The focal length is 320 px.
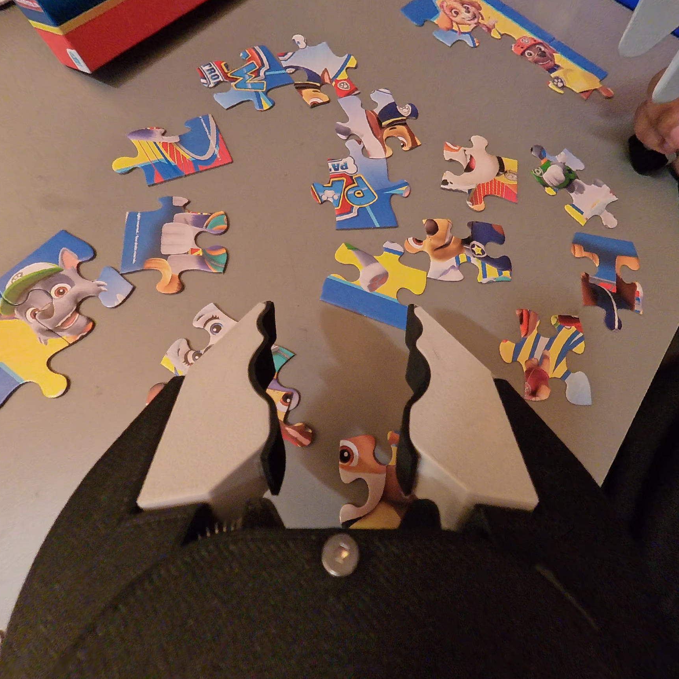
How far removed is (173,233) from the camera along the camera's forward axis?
198 millimetres

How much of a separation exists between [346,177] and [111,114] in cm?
16.5

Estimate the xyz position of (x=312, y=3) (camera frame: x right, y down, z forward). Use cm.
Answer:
(-2.2, -28.4, 26.8)

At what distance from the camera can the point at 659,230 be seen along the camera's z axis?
23.4 cm

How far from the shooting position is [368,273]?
7.99 inches

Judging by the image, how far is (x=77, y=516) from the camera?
0.060 meters

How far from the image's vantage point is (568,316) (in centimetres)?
20.7

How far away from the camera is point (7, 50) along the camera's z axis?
227 mm

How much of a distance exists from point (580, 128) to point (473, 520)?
33.3cm

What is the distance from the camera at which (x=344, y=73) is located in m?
0.250

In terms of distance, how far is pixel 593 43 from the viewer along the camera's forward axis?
0.288 meters

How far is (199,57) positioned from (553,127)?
0.284 metres

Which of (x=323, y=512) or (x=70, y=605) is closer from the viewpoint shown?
(x=70, y=605)

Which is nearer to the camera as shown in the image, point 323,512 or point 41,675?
point 41,675

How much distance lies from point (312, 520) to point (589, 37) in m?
0.465

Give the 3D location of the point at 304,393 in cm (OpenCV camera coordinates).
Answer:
(-1.9, 3.1, 17.9)

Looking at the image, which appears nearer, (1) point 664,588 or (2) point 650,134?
(1) point 664,588

